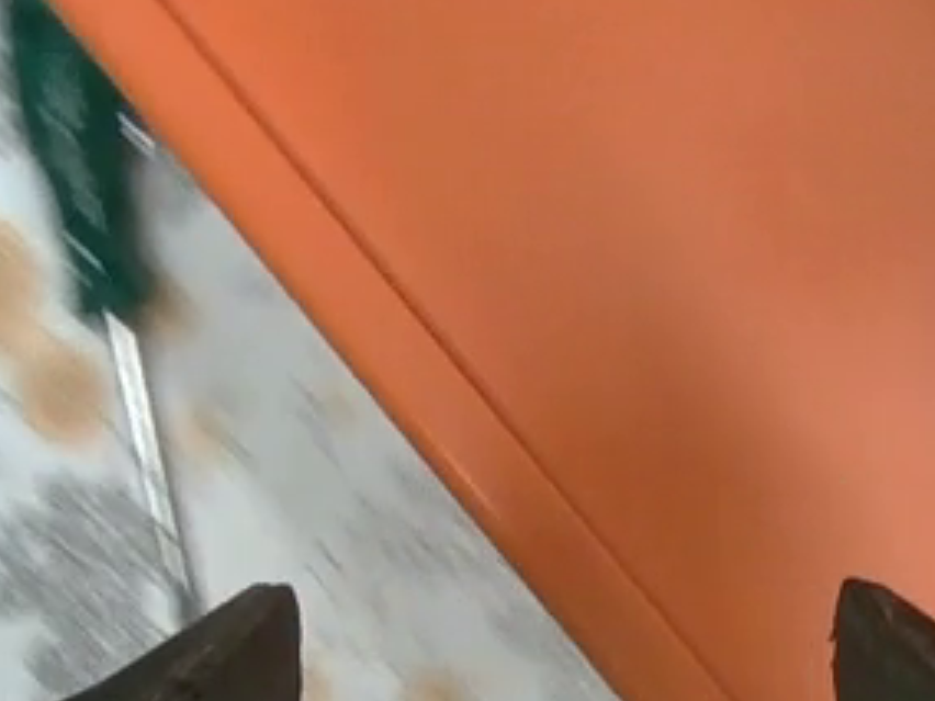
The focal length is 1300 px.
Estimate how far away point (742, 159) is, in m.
0.212
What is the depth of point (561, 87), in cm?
21.4
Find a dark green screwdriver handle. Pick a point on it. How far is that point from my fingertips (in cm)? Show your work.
Where the fingertips would meet: pixel (565, 612), depth: about 14.9 cm
Dark green screwdriver handle: pixel (67, 100), depth: about 34.3 cm
Ahead = object depth - fingertip depth = 34.3 - 14.9 = 19.4 cm
Right of the fingertips: about -13.5 cm
Down from the fingertips: about -11.1 cm
Total distance = sqrt(ahead^2 + right^2 + down^2) = sqrt(19.4^2 + (-13.5)^2 + (-11.1)^2) = 26.1 cm
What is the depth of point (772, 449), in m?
0.214
